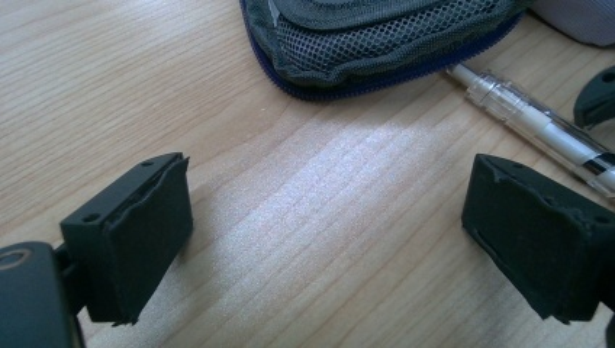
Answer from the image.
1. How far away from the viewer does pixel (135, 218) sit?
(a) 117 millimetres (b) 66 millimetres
b
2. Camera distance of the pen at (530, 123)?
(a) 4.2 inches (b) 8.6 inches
a
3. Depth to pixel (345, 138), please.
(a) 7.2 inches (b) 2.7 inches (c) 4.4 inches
c
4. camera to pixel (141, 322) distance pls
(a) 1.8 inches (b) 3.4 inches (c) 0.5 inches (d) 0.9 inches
b
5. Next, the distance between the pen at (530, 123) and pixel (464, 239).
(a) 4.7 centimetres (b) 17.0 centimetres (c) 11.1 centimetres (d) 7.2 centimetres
a
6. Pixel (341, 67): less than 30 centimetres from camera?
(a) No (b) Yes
b
